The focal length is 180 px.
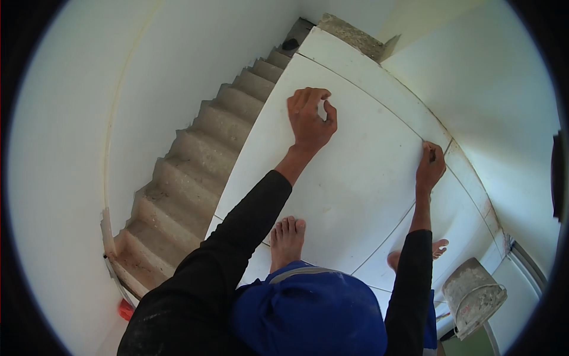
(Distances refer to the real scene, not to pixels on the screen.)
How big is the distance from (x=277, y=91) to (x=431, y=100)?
40.5cm

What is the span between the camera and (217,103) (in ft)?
5.247

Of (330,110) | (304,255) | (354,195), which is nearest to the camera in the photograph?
(330,110)

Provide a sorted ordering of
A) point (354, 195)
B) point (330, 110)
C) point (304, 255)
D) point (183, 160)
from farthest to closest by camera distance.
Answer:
1. point (183, 160)
2. point (304, 255)
3. point (354, 195)
4. point (330, 110)

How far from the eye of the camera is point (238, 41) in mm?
1497

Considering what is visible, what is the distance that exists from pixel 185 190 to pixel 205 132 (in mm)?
534

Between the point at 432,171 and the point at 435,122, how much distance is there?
15.7 centimetres

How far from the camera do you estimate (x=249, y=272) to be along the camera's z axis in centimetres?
50.9

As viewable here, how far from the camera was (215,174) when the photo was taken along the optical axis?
144.3 cm

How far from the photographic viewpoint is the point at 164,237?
1.199 meters

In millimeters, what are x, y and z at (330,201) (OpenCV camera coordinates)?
(112, 64, 464)

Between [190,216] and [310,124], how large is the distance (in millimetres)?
1308

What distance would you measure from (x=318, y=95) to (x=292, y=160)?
0.446 ft

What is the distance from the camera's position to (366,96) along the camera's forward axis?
0.375 meters

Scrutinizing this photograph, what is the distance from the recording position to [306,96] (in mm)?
324

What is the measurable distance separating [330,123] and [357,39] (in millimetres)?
282

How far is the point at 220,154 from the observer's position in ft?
4.823

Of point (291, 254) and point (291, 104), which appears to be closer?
point (291, 104)

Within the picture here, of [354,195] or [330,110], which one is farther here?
[354,195]

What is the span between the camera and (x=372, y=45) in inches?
14.09

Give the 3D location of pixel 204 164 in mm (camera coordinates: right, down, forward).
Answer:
(-701, -101, 1427)

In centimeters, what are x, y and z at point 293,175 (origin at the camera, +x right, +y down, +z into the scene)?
(1.1, -0.3, 35.9)
